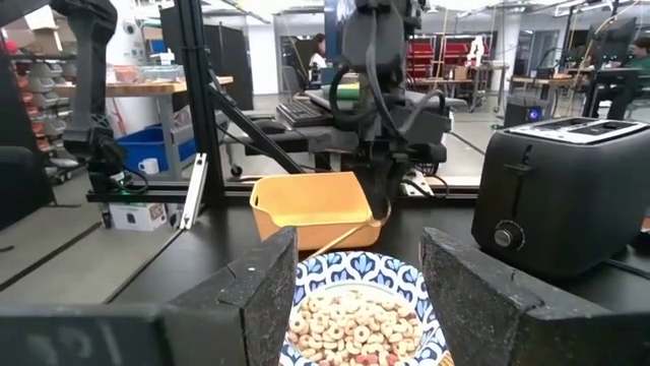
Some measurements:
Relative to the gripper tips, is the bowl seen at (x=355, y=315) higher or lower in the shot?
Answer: Lower
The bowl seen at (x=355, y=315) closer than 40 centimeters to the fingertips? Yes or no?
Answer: Yes
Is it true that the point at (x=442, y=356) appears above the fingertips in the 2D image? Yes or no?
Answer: No
